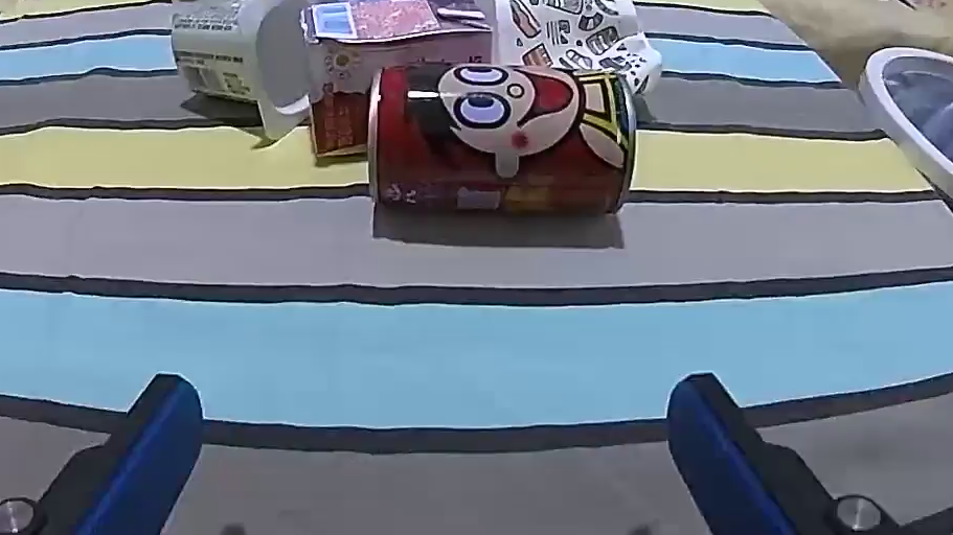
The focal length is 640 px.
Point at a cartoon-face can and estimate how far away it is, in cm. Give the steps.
Pixel: (458, 138)
Endpoints: (370, 134), (634, 143)
Size in the image = sqrt((634 - 370)^2 + (143 - 134)^2) = 264 px
Real size ≈ 8.2 cm
Distance = focal length * real size / size in the image = 640 * 8.2 / 264 = 19.9 cm
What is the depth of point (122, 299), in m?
0.188
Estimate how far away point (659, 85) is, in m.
0.306
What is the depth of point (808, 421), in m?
0.156
